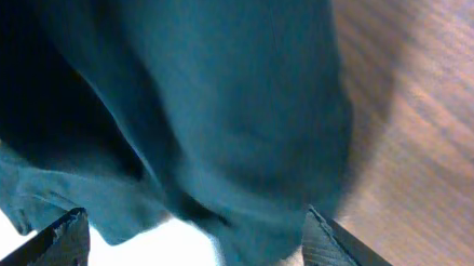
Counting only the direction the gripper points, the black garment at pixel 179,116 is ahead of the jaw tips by 16 centimeters.
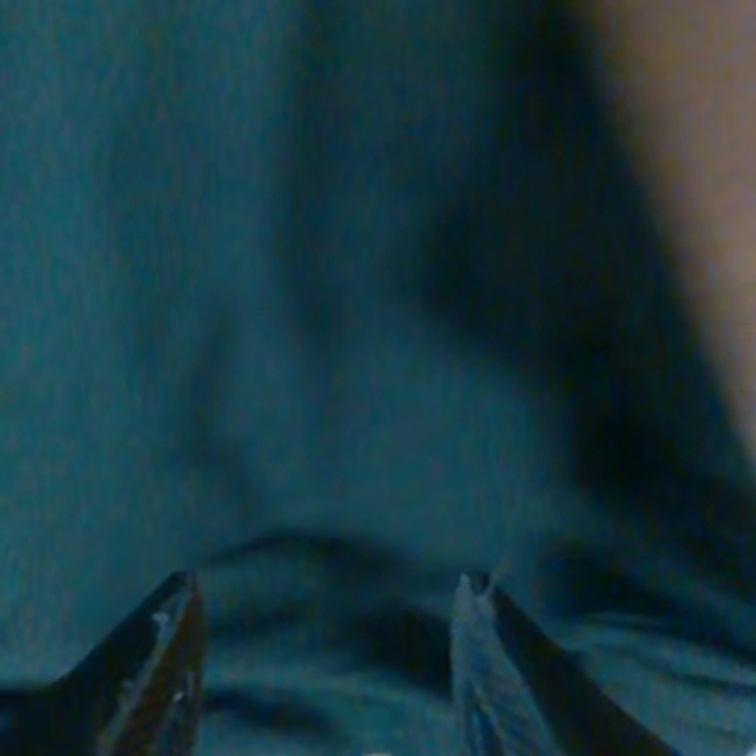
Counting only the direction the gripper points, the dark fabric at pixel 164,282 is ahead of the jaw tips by 12 centimeters.
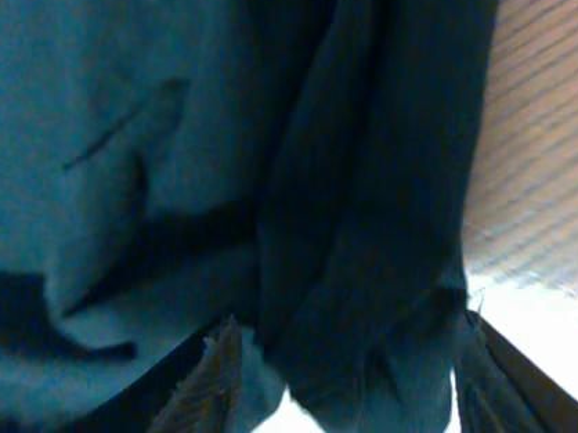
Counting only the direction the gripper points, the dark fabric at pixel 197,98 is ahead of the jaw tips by 5 centimeters.
